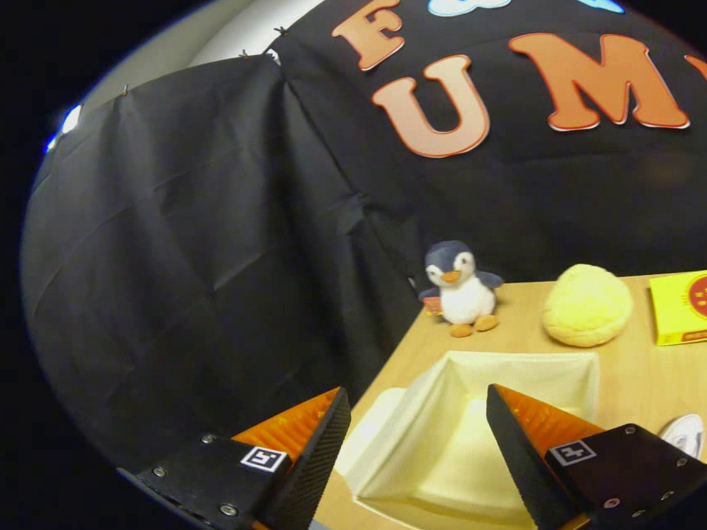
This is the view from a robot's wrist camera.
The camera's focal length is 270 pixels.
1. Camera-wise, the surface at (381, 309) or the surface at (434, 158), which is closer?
surface at (434, 158)
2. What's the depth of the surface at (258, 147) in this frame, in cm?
80.9
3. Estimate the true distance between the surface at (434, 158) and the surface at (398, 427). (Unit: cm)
73.3
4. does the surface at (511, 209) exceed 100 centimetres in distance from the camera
No
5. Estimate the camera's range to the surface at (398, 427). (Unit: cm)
26.0
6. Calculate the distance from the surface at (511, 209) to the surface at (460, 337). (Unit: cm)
40.6
